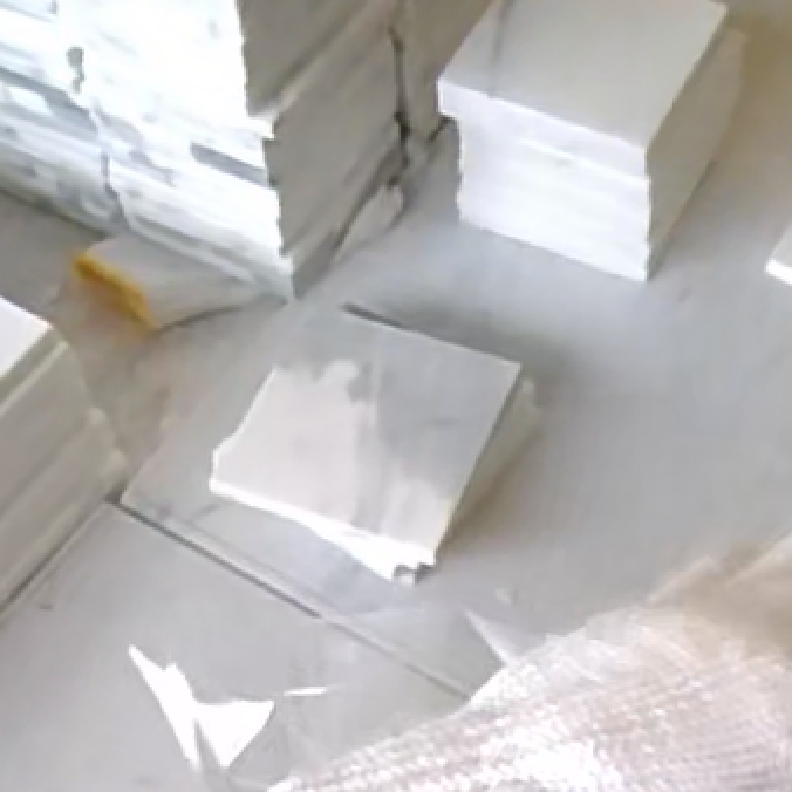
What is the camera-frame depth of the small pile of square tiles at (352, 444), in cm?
63.2
